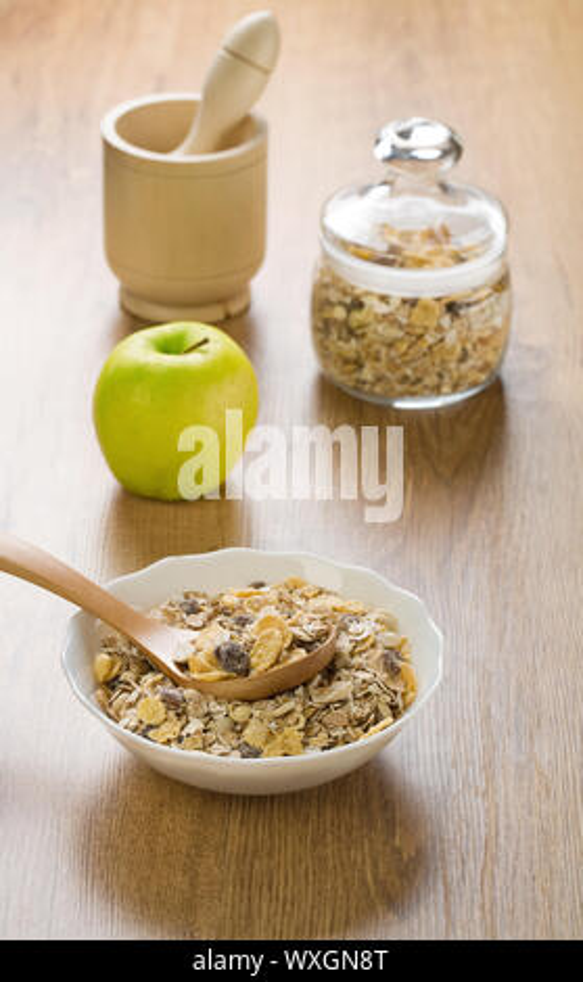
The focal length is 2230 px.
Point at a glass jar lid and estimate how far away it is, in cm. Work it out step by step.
Pixel: (416, 220)
Edges: (345, 189), (500, 270)
Size in the image = sqrt((500 - 345)**2 + (270 - 189)**2) = 175 px
Actual size ~ 8.6 cm
Depth = focal length * actual size / size in the image = 2230 * 8.6 / 175 = 109.6 cm
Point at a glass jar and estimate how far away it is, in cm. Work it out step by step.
Pixel: (412, 278)
Edges: (406, 406), (418, 120)
Size in the image = sqrt((418 - 406)**2 + (406 - 120)**2) = 286 px
Actual size ~ 14.1 cm
Depth = focal length * actual size / size in the image = 2230 * 14.1 / 286 = 109.9 cm
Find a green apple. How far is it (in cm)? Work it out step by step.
Pixel: (174, 410)
Edges: (145, 496), (203, 324)
Size in the image = sqrt((203 - 145)**2 + (496 - 324)**2) = 182 px
Actual size ~ 8.5 cm
Depth = focal length * actual size / size in the image = 2230 * 8.5 / 182 = 104.1 cm
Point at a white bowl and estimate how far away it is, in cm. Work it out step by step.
Pixel: (239, 575)
Edges: (63, 667), (439, 659)
Size in the image = sqrt((439 - 63)**2 + (667 - 659)**2) = 376 px
Actual size ~ 15.4 cm
Depth = focal length * actual size / size in the image = 2230 * 15.4 / 376 = 91.3 cm
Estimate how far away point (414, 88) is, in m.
1.450
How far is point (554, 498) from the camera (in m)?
1.064
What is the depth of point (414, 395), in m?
1.115
